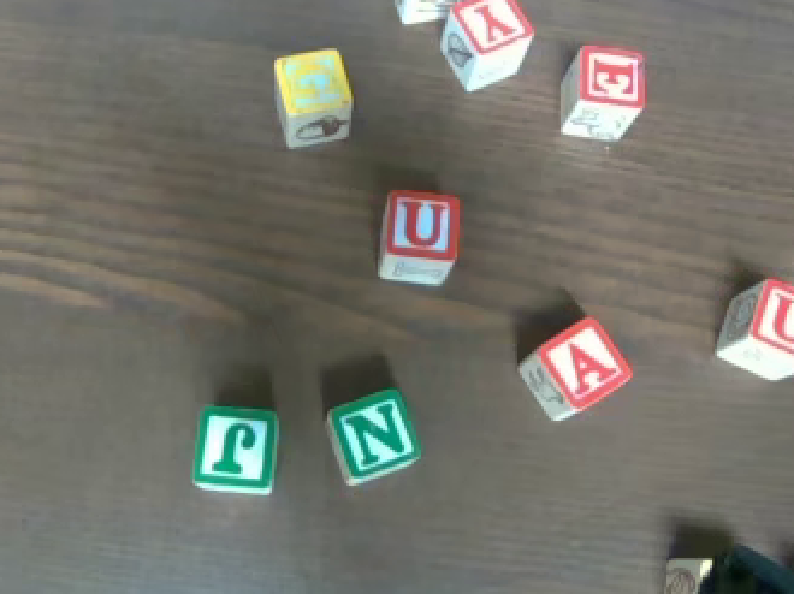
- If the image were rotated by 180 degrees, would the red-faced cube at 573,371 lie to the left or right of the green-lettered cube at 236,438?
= left
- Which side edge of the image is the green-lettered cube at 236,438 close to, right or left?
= left
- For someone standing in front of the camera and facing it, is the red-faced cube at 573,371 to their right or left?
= left
